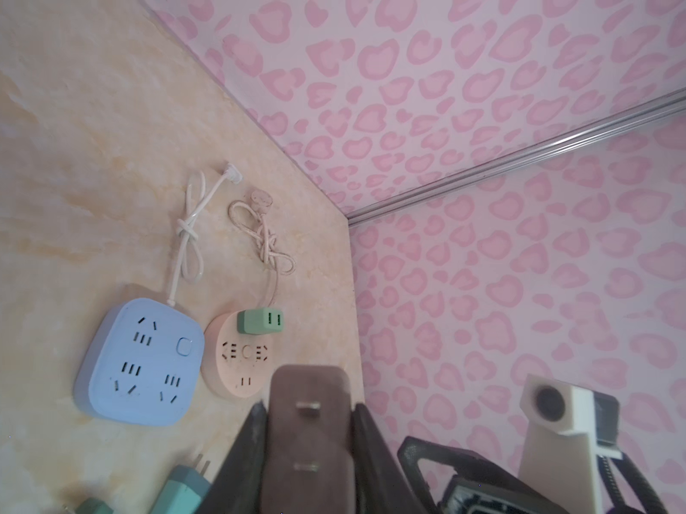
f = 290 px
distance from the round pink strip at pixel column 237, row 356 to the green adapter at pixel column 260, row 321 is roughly 2.0 in
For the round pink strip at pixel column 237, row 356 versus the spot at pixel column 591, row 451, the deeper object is the round pink strip at pixel column 237, row 356.
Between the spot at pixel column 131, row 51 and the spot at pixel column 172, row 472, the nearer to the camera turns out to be the spot at pixel column 172, row 472.
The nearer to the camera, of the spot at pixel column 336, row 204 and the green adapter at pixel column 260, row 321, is the green adapter at pixel column 260, row 321.
